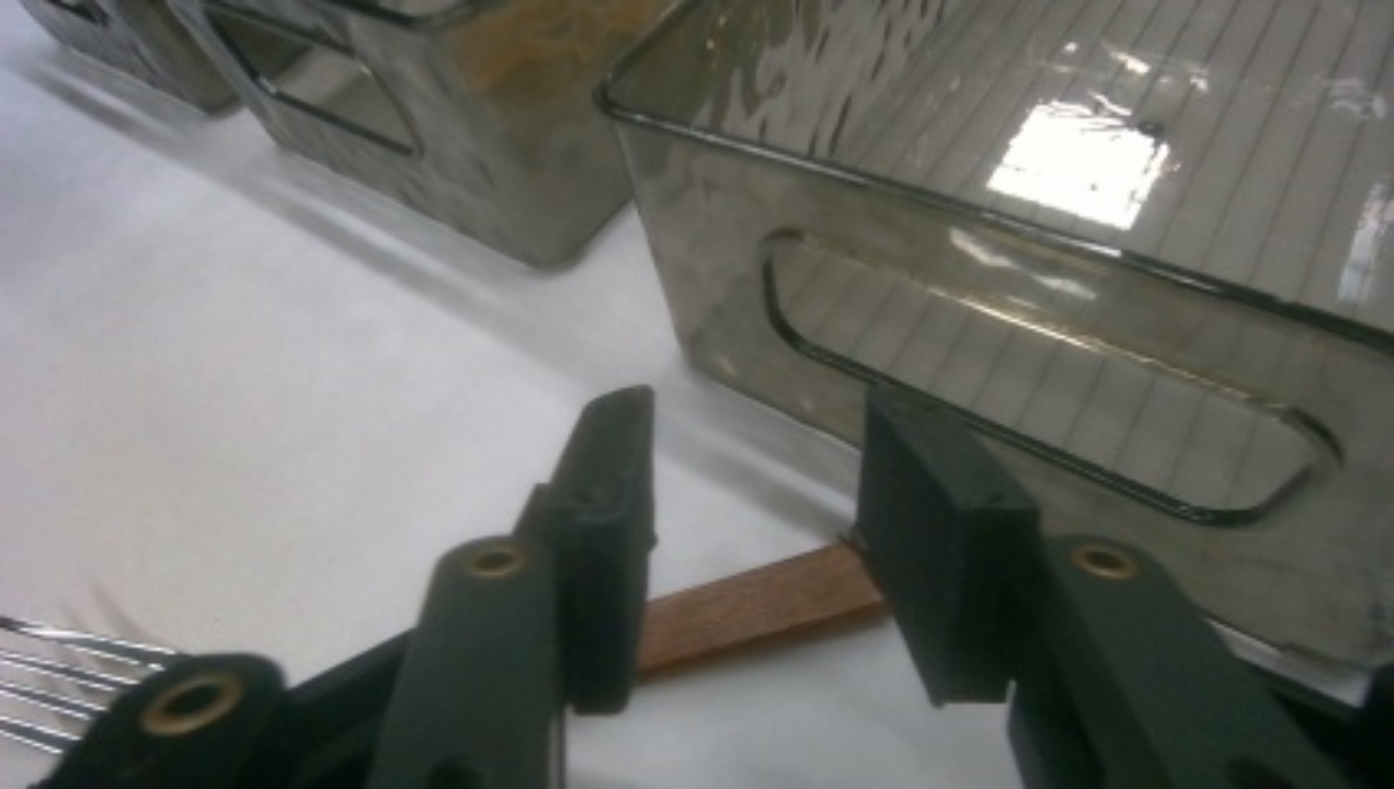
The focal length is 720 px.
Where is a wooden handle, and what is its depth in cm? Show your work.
Location: (800, 599)
Endpoints: (744, 574), (765, 647)
Span in the image = √((765 - 744)² + (647 - 574)²) = 76 px
True span ≈ 1.4 cm
Distance from the camera = focal length × true span / span in the image = 720 × 1.4 / 76 = 13.3 cm
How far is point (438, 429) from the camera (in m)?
0.183
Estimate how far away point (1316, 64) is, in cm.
20.7
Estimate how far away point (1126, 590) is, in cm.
6.2
